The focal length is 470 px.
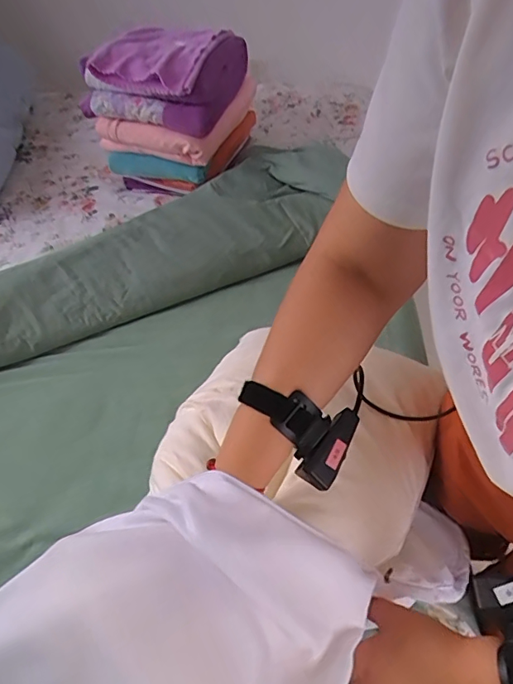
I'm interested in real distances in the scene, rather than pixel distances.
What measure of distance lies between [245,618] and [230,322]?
0.611 metres

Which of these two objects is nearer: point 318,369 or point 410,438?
point 318,369

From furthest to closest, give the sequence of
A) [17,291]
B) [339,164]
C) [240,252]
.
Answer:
[339,164]
[240,252]
[17,291]

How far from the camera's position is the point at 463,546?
59.6 centimetres

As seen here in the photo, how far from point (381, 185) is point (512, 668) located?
0.341 metres

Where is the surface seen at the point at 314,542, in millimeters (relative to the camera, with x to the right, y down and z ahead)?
(47, 165, 389)

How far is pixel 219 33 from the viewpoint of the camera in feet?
3.561

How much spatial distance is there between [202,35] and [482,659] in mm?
1179

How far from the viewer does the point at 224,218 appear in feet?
3.336

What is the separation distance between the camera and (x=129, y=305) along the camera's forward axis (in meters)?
0.903

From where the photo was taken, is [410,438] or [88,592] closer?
[88,592]

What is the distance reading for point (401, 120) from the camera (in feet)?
0.919

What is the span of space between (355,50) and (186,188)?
1065mm

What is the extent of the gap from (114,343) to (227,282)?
25.1cm

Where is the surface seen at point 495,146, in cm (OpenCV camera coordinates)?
(11.7, -9.6, 23.2)

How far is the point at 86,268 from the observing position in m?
0.929

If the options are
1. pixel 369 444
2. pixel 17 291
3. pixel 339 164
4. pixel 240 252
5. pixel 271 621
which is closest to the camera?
pixel 271 621

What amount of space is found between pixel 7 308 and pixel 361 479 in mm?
706

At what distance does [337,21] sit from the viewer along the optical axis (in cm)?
162.0

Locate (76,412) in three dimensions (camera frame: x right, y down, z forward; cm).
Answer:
(-31.0, 12.2, 81.6)

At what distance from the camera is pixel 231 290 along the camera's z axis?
0.954 meters

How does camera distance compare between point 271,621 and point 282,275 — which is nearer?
point 271,621

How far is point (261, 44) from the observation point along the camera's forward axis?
54.59 inches
